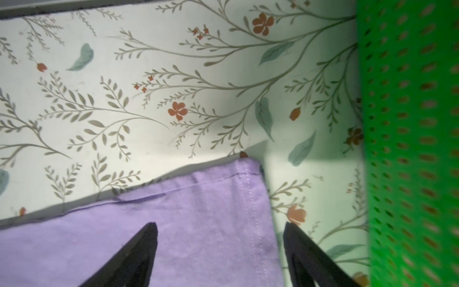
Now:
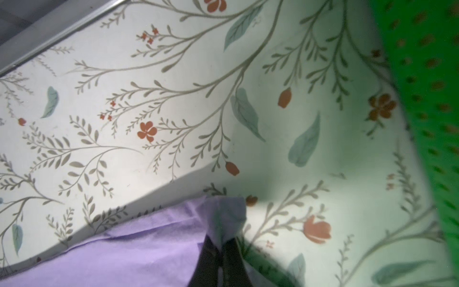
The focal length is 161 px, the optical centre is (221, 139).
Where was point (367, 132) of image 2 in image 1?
[343, 151]
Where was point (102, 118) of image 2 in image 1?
[137, 87]
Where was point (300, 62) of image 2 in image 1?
[310, 91]
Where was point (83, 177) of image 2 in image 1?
[101, 137]
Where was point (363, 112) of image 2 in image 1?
[343, 137]
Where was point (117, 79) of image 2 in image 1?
[160, 58]
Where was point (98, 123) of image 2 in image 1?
[130, 91]
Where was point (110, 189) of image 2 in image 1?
[128, 153]
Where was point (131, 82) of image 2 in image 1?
[173, 65]
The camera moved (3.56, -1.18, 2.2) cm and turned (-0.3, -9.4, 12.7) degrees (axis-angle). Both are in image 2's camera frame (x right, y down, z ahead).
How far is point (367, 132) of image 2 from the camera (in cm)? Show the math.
Match in image 1: (343, 151)
Lens distortion: small
Without the rotation = (343, 151) rotated by (0.3, 9.4, -12.7) degrees = (390, 117)
Parallax in x = 390 - 367 = 23 px
Pixels from centre = 390 - 221 = 169 px
Depth = (focal length · move right - pixels from centre · move ahead) / parallax = (161 · 3.56 - 169 · 2.2) / 23 = (573.16 - 371.8) / 23 = 201.36 / 23 = 8.8 cm
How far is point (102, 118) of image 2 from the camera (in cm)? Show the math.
Match in image 1: (137, 87)
Lens distortion: small
Without the rotation = (137, 87) rotated by (0.3, 9.4, -12.7) degrees = (159, 105)
Parallax in x = 159 - 102 = 57 px
Pixels from centre = 159 - 221 = -62 px
Depth = (focal length · move right - pixels from centre · move ahead) / parallax = (161 · 3.56 - (-62) · 2.2) / 57 = (573.16 - (-136.4)) / 57 = 709.56 / 57 = 12.4 cm
